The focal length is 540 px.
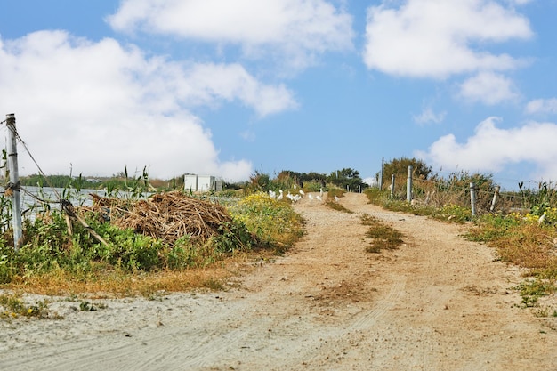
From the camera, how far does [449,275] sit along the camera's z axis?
8.88 m

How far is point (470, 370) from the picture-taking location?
4.39 m

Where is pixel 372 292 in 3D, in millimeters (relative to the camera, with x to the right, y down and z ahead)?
(1279, 1454, 7410)

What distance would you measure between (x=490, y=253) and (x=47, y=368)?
906 cm

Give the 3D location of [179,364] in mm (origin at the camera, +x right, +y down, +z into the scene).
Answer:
(-791, 1426, 4336)

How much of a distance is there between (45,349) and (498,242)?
386 inches

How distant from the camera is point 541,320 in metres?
5.94

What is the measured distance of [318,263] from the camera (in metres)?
9.66

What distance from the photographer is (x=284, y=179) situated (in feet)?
123

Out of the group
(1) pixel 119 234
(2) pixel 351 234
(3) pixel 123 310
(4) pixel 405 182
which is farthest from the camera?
(4) pixel 405 182

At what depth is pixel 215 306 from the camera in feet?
20.8

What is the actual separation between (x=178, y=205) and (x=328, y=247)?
3282 millimetres

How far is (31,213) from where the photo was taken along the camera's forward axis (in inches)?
372

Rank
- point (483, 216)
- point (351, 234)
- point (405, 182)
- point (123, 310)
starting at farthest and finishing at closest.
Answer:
point (405, 182), point (483, 216), point (351, 234), point (123, 310)

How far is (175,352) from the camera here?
4.59 meters

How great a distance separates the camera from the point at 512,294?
24.4ft

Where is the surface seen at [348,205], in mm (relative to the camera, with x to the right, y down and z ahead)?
(3216, 901, 25047)

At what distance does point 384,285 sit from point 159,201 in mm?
5087

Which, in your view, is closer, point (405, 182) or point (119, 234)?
point (119, 234)

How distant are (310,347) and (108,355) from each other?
5.64 feet

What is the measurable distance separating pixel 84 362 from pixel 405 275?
572cm

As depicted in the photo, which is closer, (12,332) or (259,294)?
(12,332)

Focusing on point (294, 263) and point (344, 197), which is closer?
point (294, 263)
